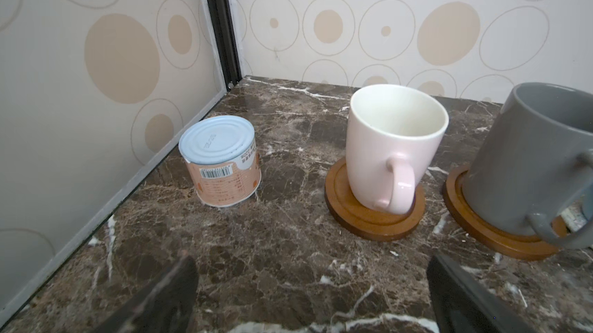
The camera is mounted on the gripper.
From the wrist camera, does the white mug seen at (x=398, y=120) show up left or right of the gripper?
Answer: right
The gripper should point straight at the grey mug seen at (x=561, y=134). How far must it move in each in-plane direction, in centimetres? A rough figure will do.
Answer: 18 right; 1 up
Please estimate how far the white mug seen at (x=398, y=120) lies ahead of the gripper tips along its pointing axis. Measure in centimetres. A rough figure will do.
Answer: 16
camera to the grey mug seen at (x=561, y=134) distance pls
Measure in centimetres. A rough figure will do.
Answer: 17
